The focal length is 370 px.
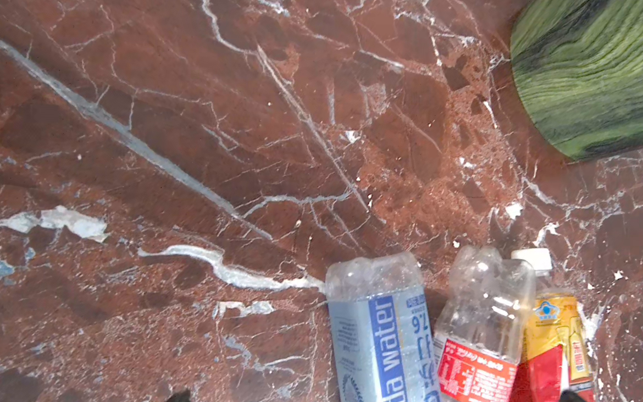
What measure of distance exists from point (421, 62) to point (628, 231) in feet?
1.005

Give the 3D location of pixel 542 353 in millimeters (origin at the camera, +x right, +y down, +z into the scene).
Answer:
(165, 106, 252)

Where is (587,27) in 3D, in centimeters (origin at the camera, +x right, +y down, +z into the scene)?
(22.3, -13.6, 28.1)

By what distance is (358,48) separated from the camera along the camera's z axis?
1.022ft

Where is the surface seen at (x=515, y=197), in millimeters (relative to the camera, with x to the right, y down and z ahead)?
(190, -3, 336)

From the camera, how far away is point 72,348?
0.718ft

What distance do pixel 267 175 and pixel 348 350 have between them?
0.123 meters

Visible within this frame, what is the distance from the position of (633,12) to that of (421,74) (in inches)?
6.47

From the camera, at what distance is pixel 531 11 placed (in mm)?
351

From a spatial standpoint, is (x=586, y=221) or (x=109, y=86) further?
(x=586, y=221)

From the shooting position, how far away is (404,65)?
32.3cm

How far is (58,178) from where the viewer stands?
232mm

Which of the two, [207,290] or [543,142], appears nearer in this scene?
[207,290]

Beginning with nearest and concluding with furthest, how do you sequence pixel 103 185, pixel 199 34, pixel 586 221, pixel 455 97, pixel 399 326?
pixel 399 326, pixel 103 185, pixel 199 34, pixel 455 97, pixel 586 221

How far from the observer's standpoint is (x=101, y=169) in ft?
0.787

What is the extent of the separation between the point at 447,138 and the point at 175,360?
10.26 inches

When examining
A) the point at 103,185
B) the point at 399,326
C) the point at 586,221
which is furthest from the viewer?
the point at 586,221

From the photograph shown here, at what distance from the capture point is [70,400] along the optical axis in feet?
0.703

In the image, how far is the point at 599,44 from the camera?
275 millimetres

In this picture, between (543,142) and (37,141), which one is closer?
(37,141)

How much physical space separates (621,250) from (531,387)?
0.748 ft

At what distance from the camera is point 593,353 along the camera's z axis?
33.0cm

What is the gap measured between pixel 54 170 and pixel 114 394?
122 mm
